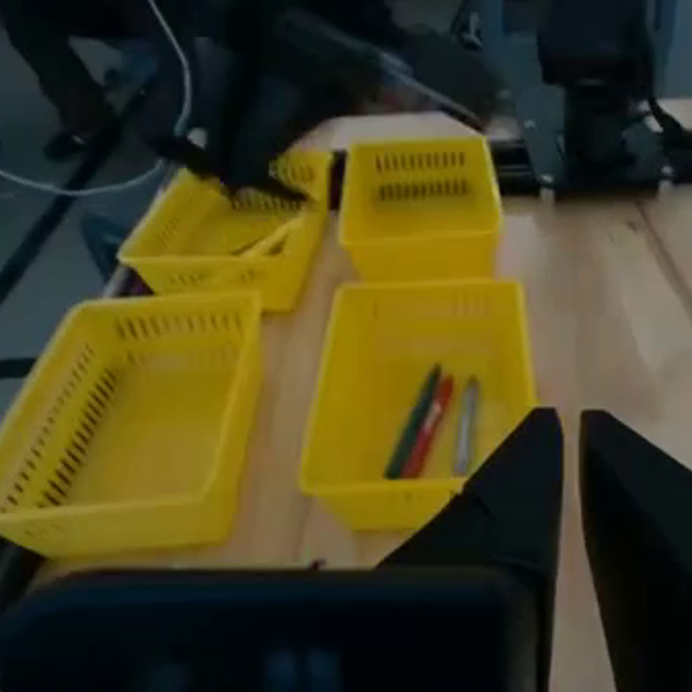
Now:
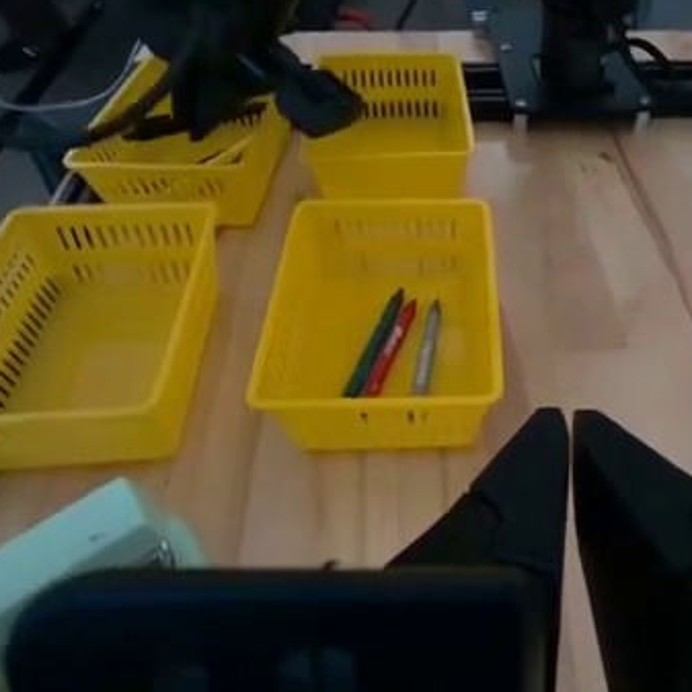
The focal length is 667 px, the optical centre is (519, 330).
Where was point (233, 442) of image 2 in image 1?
[281, 525]
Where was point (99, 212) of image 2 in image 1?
[152, 304]
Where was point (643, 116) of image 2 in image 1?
[666, 184]
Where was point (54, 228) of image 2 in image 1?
[112, 321]
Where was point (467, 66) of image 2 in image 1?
[494, 144]
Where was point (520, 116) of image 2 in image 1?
[547, 190]
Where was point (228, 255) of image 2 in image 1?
[273, 340]
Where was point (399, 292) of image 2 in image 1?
[436, 370]
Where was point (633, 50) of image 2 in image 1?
[652, 121]
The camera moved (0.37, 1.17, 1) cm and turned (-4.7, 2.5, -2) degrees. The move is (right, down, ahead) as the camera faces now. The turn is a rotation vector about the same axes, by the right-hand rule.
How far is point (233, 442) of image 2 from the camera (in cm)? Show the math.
Same point in image 1: (281, 525)
Lens distortion: small
With the camera's turn undone = (281, 525) rotated by (4.7, -2.5, 2) degrees = (247, 461)
Shift in y = 461 - 442 = 19 px
Pixels from centre = 461 - 330 = 131 px
Depth = (focal length × move down - pixels from centre × move ahead) / shift = (667 × 1.17 - 131 × 1) / 19 = (780.39 - 131) / 19 = 649.39 / 19 = 34.2 cm
